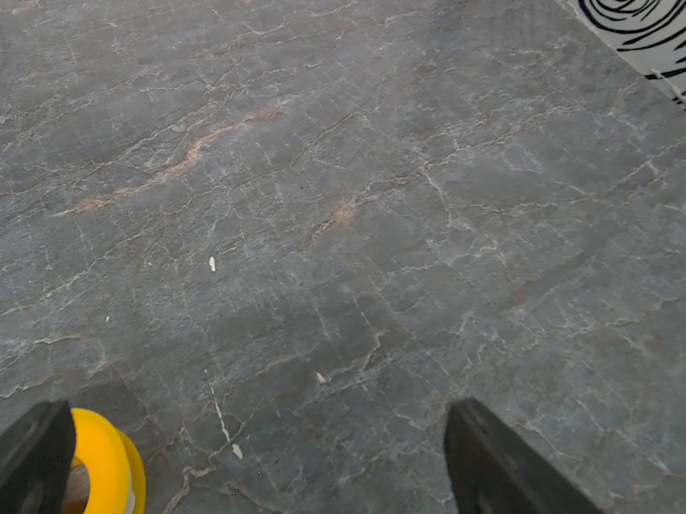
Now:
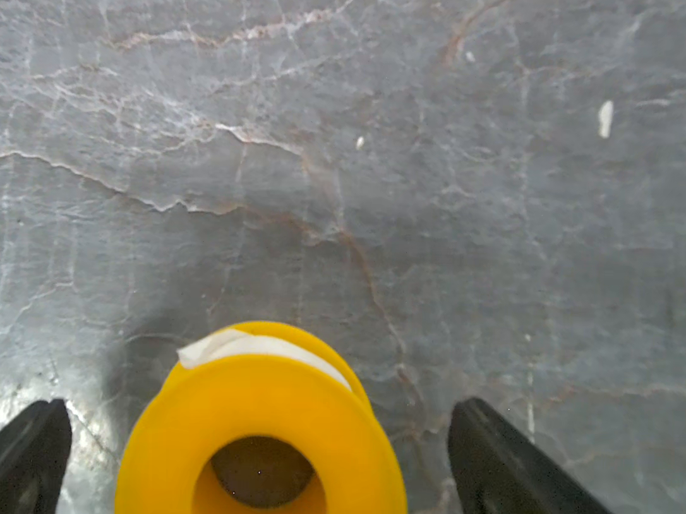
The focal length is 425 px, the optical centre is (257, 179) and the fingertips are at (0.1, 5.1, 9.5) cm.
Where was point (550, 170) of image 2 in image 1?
[195, 293]
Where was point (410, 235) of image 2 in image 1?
[139, 349]
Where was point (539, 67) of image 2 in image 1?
[180, 256]
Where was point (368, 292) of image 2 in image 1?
[123, 386]
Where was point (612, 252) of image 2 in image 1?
[231, 314]
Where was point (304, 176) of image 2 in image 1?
[82, 346]
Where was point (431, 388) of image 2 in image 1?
[165, 421]
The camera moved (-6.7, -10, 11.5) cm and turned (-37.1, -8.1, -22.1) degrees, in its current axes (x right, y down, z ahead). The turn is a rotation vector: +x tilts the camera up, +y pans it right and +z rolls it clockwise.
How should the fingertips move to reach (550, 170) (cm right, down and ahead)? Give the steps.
In image 1: (195, 293)
Lens distortion: small
With the camera's turn undone = (195, 293) rotated by (37.1, 8.1, 22.1) degrees = (271, -8)
Disparity in x = 271 - 550 = -279 px
Pixels from centre = 271 - 257 = 14 px
Depth = (focal length · move right - pixels from centre · move ahead) / disparity = (425 · (-6.7) - 14 · 11.5) / (-279) = (-2847.5 - 161) / (-279) = -3008.5 / (-279) = 10.8 cm
Right of the camera = (x - centre x) · depth / focal length = (550 - 257) · 10.8 / 425 = 7.4 cm
Down from the camera = (y - centre y) · depth / focal length = (170 - 179) · 10.8 / 425 = -0.2 cm
Offset = (right, down, depth) - fingertips = (7.4, -0.2, 10.8) - (0.1, 5.1, 9.5) = (7.3, -5.3, 1.3) cm
Between the fingers? no
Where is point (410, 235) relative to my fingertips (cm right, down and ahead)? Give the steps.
In image 1: (139, 349)
Lens distortion: small
With the camera's turn undone = (139, 349) rotated by (37.1, 8.1, 22.1) degrees = (203, 25)
Disparity in y = 25 - 235 = -210 px
Pixels from centre = 25 - 179 = -154 px
Depth = (focal length · move down - pixels from centre · move ahead) / disparity = (425 · (-10) - (-154) · 11.5) / (-210) = (-4250 - (-1771)) / (-210) = -2479 / (-210) = 11.8 cm
Right of the camera = (x - centre x) · depth / focal length = (410 - 257) · 11.8 / 425 = 4.2 cm
Down from the camera = (y - centre y) · depth / focal length = (235 - 179) · 11.8 / 425 = 1.6 cm
Offset = (right, down, depth) - fingertips = (4.2, 1.6, 11.8) - (0.1, 5.1, 9.5) = (4.1, -3.5, 2.3) cm
Between the fingers? no
